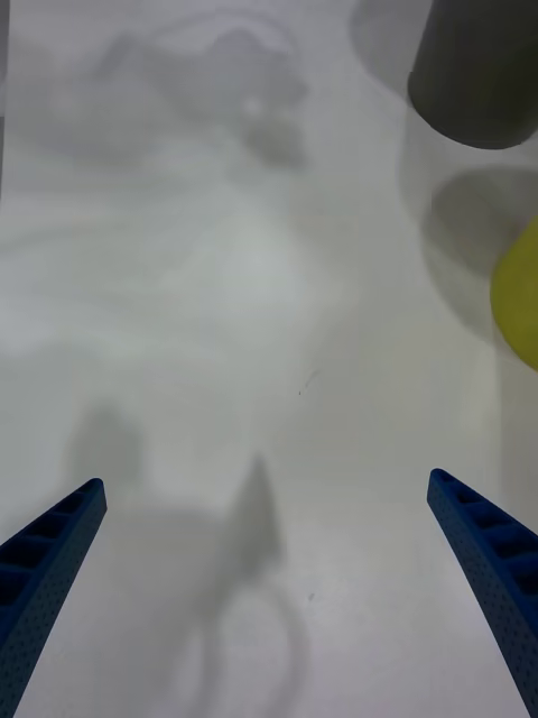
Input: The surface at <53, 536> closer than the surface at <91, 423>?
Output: Yes.
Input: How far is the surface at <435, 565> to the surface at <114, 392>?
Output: Roughly 267 millimeters in a straight line.
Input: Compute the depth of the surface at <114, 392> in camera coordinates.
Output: Approximately 332 millimeters.
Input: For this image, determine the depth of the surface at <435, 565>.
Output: Roughly 315 millimeters.
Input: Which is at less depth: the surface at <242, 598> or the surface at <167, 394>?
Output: The surface at <242, 598>.
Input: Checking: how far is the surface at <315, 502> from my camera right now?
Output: The surface at <315, 502> sits about 321 millimeters away.
